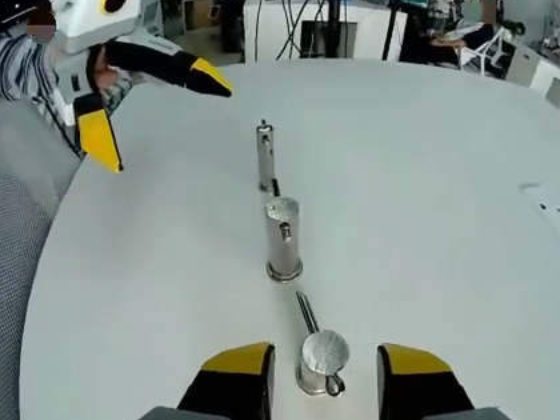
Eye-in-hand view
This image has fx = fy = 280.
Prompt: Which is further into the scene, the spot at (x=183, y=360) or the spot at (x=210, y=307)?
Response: spot at (x=210, y=307)

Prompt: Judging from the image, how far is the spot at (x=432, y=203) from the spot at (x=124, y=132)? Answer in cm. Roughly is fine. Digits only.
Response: 42

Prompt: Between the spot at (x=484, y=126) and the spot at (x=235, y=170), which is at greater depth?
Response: spot at (x=484, y=126)

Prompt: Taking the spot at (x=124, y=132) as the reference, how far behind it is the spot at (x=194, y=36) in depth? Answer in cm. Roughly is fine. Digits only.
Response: 335

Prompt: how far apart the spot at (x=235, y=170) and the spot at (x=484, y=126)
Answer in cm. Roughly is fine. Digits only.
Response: 40

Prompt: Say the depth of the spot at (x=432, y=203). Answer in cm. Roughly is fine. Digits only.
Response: 25

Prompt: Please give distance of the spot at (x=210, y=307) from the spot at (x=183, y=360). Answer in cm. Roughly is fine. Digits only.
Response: 4

